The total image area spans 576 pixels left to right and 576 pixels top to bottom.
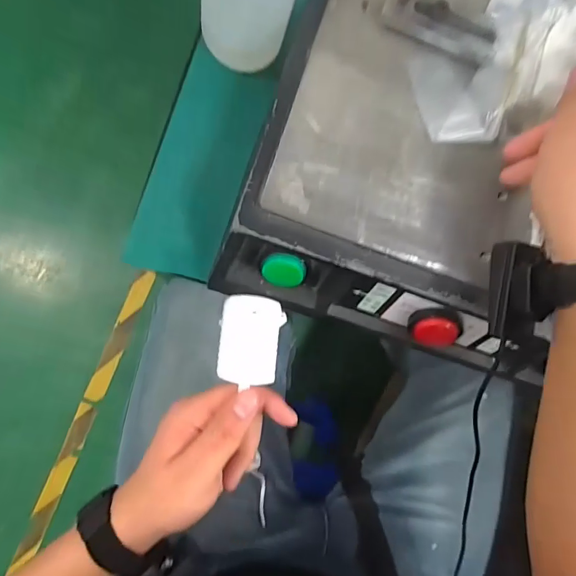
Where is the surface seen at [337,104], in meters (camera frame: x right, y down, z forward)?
(0.036, -0.135, 0.307)

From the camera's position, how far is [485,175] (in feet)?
1.073

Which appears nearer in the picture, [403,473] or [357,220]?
[357,220]

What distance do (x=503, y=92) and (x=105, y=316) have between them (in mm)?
1236

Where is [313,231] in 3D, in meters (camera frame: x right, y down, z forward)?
(0.019, -0.041, 0.307)

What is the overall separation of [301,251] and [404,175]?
0.322ft

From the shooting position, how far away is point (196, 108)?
1.223 ft

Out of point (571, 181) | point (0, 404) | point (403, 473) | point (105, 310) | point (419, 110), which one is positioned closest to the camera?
point (571, 181)

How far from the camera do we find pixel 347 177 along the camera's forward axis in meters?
0.308

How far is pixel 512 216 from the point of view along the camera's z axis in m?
0.331

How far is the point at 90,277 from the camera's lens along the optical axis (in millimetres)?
1231

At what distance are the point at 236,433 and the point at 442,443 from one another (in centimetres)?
33.7

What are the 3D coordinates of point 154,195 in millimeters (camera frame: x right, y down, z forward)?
(-117, -81, 366)

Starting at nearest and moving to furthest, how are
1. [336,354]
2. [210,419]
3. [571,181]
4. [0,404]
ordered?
[571,181], [210,419], [336,354], [0,404]

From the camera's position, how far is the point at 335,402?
96.1cm

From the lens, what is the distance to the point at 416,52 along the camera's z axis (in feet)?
1.052

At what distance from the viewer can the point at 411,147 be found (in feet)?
1.035

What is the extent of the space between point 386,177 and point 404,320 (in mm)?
126

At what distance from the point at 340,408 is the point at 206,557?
56.1 cm

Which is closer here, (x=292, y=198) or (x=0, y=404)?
(x=292, y=198)

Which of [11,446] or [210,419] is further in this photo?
[11,446]

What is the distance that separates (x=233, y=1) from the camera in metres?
0.334

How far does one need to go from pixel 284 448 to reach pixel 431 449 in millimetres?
186
